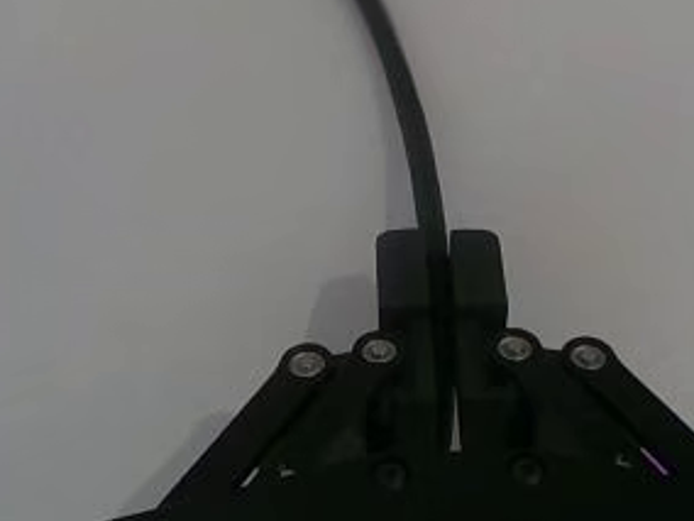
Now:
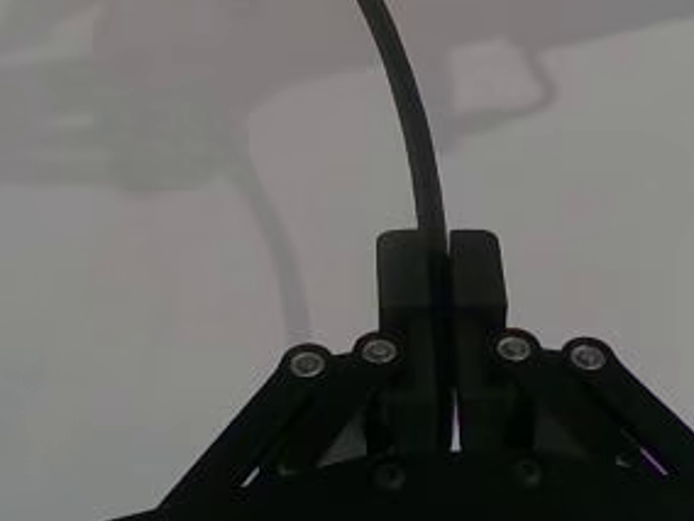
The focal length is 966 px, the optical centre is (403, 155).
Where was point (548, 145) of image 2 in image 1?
out of view
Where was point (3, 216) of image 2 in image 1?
out of view
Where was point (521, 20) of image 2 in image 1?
out of view
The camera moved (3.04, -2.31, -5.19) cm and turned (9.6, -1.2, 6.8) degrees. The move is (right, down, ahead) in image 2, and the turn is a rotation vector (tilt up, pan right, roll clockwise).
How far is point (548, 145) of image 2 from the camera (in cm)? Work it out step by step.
Match in image 1: out of view, so can't triangulate
Depth ~ 25.8 cm
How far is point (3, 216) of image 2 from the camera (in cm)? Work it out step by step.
Match in image 1: out of view, so can't triangulate
Depth ~ 27.5 cm
